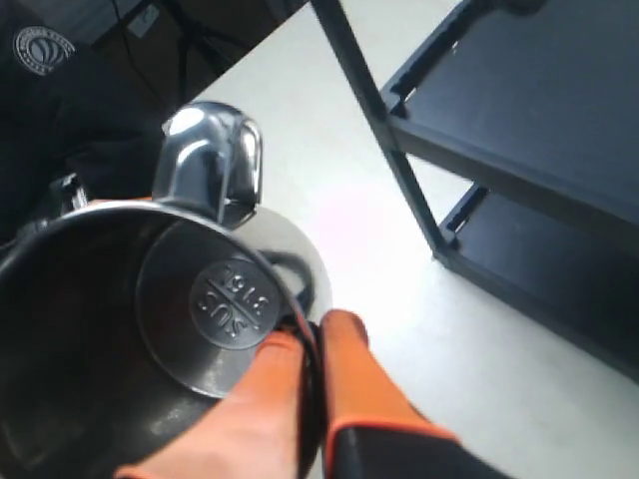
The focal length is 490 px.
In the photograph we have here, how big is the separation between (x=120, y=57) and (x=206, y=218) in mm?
1755

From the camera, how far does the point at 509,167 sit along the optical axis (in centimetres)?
23.4

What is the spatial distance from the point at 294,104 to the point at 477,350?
1.317ft

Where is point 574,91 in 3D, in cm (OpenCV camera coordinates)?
(12.6, -6.3, 24.4)

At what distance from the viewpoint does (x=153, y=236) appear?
144mm

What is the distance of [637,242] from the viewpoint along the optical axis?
20.3cm

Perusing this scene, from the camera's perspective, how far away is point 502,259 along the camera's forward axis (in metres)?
0.385

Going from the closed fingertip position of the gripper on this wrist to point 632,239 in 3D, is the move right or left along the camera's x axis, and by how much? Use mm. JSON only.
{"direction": "right", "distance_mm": 129}

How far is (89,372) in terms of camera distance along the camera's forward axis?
14.4 cm

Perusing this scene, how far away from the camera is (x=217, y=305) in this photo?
0.151m

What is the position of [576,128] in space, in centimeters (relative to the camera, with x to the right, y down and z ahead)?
(12.1, -4.3, 23.3)

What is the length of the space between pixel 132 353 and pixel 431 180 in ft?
1.220

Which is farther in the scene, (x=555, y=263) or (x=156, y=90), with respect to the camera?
(x=156, y=90)

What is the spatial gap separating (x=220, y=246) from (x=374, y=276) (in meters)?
0.313

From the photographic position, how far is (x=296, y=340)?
0.099 meters

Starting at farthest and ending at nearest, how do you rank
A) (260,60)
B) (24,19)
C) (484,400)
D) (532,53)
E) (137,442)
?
(260,60)
(24,19)
(484,400)
(532,53)
(137,442)

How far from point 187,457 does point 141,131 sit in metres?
0.652

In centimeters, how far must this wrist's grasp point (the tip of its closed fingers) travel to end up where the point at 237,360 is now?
4.2

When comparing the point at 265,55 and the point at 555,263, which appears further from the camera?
the point at 265,55

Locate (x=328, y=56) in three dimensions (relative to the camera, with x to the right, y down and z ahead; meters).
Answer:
(0.015, -0.222, 0.670)

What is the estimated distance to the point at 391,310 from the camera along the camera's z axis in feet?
1.377

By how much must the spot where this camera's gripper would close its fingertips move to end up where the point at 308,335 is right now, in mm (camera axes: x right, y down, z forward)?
(-2, -8, -19)

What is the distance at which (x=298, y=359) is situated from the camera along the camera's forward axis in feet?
0.300

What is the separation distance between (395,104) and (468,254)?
16.7 cm

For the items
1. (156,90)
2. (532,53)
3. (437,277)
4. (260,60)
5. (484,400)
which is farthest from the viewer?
(156,90)

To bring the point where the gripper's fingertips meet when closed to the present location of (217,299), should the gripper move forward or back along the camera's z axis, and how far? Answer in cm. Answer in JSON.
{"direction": "forward", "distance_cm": 3.0}

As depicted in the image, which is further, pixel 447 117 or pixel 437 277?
pixel 437 277
